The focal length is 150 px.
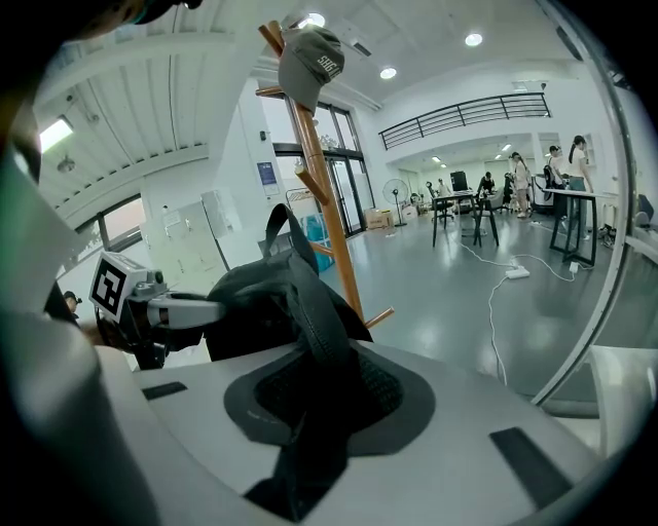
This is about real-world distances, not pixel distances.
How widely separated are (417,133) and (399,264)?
5164 millimetres

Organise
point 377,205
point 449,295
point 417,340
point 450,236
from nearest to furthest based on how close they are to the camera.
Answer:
point 417,340
point 449,295
point 450,236
point 377,205

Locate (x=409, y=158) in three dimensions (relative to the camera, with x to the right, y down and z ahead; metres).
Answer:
(2.796, -3.819, 4.582)

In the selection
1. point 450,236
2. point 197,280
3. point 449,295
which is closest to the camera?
point 449,295

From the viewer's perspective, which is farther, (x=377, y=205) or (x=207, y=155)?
(x=377, y=205)

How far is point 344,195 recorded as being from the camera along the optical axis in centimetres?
433.6

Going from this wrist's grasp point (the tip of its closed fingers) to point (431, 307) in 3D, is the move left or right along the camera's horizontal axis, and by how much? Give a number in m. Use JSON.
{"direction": "right", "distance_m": 0.786}

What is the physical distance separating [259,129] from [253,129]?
12.7cm

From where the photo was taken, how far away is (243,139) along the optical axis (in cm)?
214.1

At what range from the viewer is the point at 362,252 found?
2910 millimetres

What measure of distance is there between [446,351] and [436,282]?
824 millimetres

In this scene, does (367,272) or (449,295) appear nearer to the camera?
(449,295)

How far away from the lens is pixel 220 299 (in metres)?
0.159

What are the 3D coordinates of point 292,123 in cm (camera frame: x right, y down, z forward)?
(-96.6, -352.3, 301.8)

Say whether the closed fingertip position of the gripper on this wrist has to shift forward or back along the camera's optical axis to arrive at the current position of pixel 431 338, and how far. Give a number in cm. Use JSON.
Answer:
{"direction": "forward", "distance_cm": 71.9}

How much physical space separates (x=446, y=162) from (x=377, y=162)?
2623 mm

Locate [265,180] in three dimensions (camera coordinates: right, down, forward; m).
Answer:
(-1.209, -1.571, 2.537)

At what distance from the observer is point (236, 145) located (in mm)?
2098

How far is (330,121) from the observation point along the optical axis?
382.2cm

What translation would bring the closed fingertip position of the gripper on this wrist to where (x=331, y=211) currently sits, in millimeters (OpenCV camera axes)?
(7, -154, 174)

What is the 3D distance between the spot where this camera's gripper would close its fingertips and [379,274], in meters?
1.856

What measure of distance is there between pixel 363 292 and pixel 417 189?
6.132 metres

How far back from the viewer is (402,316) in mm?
1098

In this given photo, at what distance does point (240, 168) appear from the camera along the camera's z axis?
2208 millimetres

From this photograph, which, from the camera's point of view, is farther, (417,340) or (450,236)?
(450,236)

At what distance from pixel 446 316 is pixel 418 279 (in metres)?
0.611

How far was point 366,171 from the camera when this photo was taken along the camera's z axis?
4.914 metres
